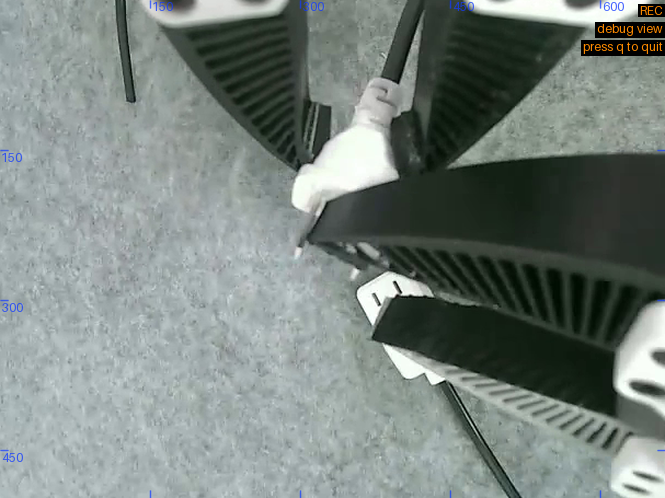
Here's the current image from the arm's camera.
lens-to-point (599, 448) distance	12 cm
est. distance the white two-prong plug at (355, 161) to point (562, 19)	5 cm
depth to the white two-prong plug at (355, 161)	11 cm
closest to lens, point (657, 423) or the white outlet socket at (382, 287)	point (657, 423)
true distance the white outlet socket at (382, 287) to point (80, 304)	21 cm
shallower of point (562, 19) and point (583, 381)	point (562, 19)
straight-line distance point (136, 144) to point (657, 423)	29 cm
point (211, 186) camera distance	28 cm
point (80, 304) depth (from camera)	33 cm
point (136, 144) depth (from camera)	30 cm
